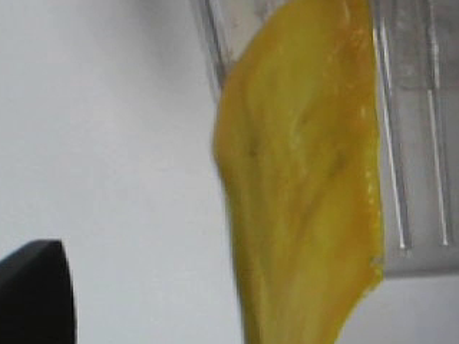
Tell me whether the slice is above or below the gripper axis in the wrist view, and how far. Use meters. Count up as positive. -> 0.013
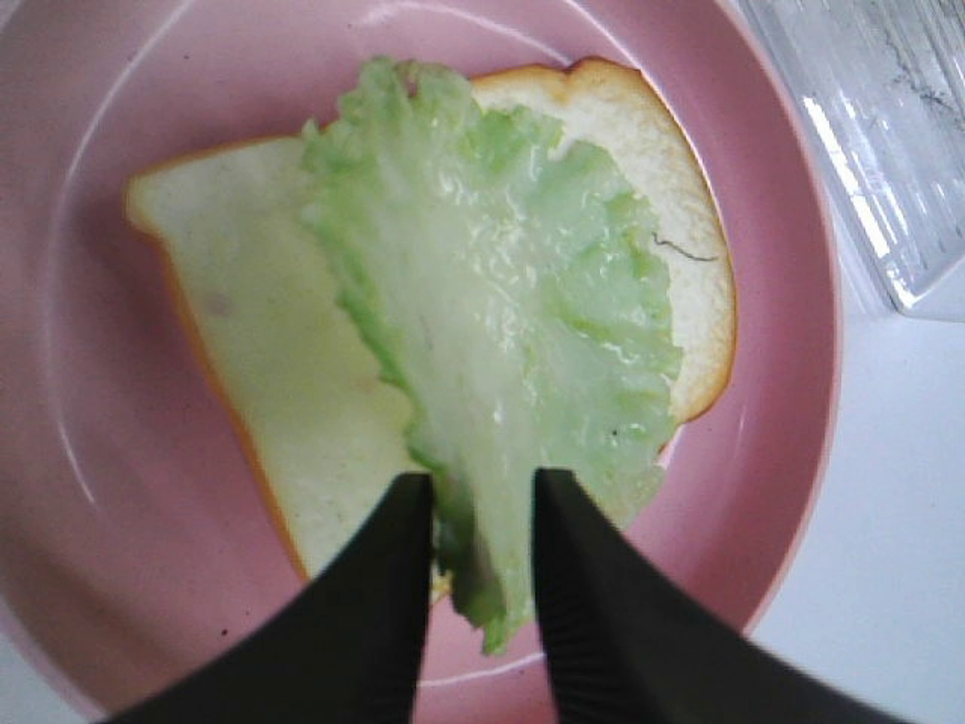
Tell me whether the plate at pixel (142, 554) is above or below the gripper axis in the wrist view, and how far. Use meters. Positive means up. -> -0.024
